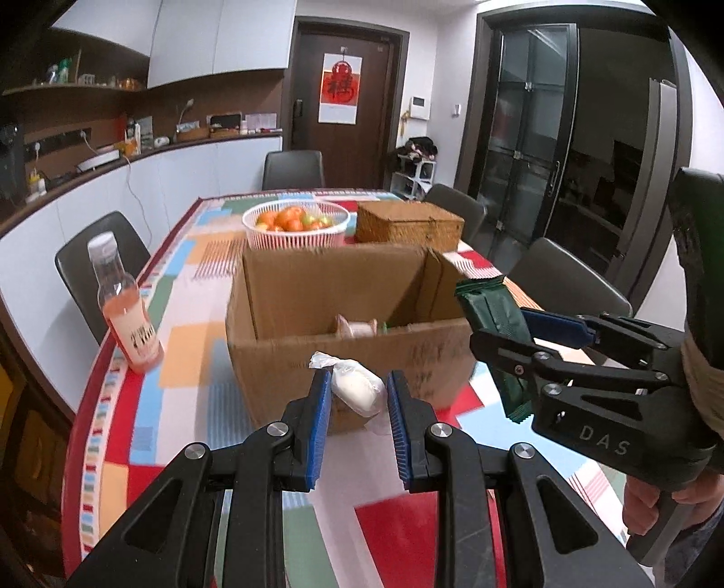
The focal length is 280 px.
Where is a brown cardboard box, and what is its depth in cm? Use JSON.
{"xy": [290, 295], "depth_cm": 32.2}
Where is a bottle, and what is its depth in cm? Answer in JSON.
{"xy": [121, 305], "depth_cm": 24.5}
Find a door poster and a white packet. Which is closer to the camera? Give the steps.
Door poster: at (340, 70), depth ≈ 169.6 cm
White packet: at (355, 384), depth ≈ 11.5 cm
Comparison: 11.5 < 169.6
Closer to the camera: white packet
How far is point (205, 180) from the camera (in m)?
1.58
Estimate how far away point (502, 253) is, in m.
1.67
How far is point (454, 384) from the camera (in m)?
0.27
